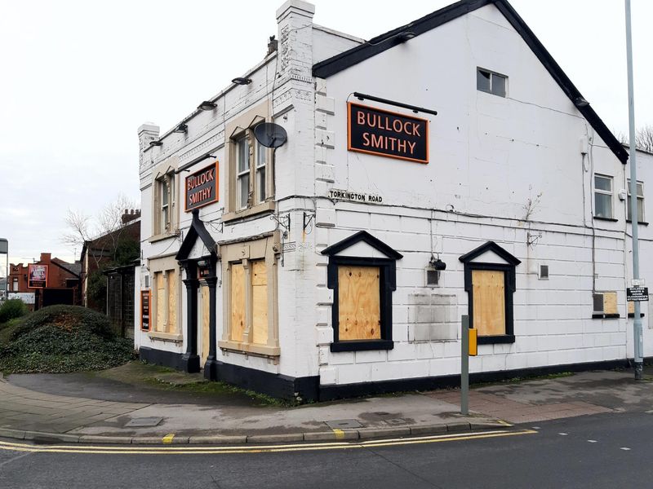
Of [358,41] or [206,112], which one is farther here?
[206,112]

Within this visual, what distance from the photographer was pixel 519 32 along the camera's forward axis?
54.0 ft

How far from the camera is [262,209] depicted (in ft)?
43.8

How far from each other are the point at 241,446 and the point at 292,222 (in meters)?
4.88

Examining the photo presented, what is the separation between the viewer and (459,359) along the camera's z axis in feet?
46.8

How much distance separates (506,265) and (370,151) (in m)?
5.08

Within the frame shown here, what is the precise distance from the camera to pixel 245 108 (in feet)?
48.3

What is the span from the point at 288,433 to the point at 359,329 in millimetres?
3996

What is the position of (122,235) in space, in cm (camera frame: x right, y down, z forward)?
(-1497, -69, 4338)

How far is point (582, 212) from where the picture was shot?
685 inches

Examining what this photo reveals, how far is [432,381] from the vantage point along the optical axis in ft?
45.0

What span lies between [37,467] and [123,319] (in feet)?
60.9

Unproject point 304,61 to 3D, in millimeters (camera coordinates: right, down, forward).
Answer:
(-460, -3894, 12539)

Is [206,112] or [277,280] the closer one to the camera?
[277,280]

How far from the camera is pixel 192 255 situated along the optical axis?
684 inches

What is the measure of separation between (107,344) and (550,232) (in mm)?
15793

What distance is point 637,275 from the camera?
15438 mm

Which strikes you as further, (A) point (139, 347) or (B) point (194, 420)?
(A) point (139, 347)

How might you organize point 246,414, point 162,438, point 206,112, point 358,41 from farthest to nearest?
point 206,112 > point 358,41 > point 246,414 > point 162,438

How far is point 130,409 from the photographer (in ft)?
38.7

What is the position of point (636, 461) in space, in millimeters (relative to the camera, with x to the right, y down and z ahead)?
(4208, 2955, 8016)

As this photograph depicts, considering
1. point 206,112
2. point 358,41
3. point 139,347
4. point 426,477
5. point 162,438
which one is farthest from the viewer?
point 139,347

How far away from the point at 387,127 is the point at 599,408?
24.7 feet
